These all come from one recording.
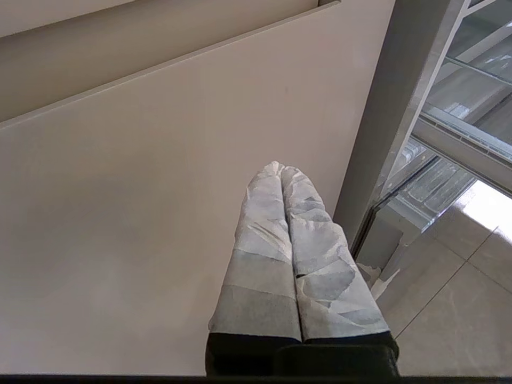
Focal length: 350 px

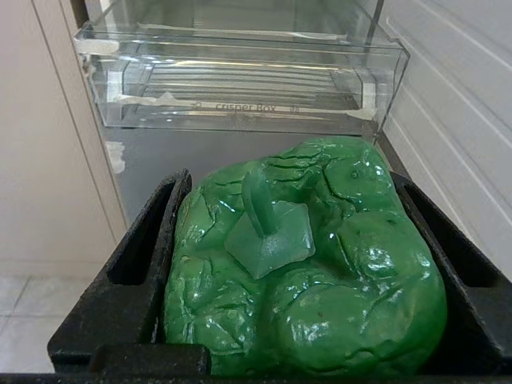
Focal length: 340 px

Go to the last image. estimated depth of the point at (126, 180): 32.6 inches
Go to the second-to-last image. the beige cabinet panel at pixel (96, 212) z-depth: 6.6 inches
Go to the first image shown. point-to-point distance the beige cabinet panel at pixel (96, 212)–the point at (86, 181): 0.8 inches
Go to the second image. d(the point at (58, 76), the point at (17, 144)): 9.1 inches
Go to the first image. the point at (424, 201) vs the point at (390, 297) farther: The point at (390, 297)
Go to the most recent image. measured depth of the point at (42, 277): 47.4 inches
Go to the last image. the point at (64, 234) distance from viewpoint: 41.8 inches
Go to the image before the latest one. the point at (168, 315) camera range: 11.1 inches
